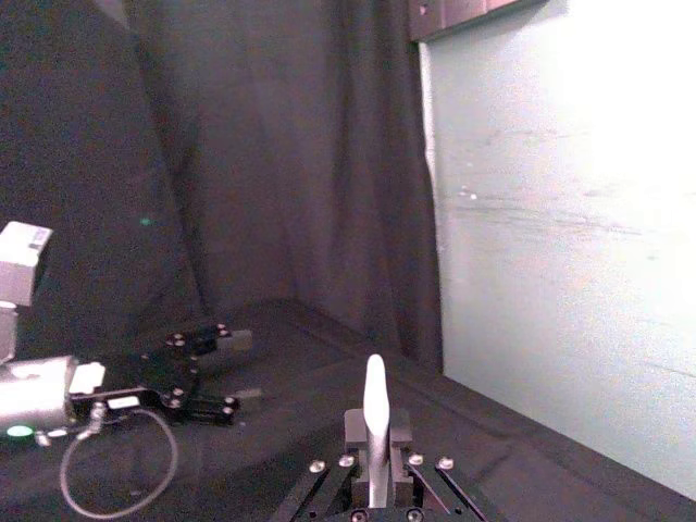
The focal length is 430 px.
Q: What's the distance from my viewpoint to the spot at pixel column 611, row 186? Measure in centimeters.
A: 60.7 centimeters
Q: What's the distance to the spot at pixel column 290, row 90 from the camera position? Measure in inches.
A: 31.1 inches
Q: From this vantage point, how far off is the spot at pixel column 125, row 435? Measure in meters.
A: 0.484 meters
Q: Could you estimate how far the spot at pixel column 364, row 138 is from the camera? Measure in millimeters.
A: 840 millimeters
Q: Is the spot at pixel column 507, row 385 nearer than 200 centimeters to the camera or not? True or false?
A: true
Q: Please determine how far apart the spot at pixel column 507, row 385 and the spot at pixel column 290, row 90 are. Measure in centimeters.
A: 70.5 centimeters
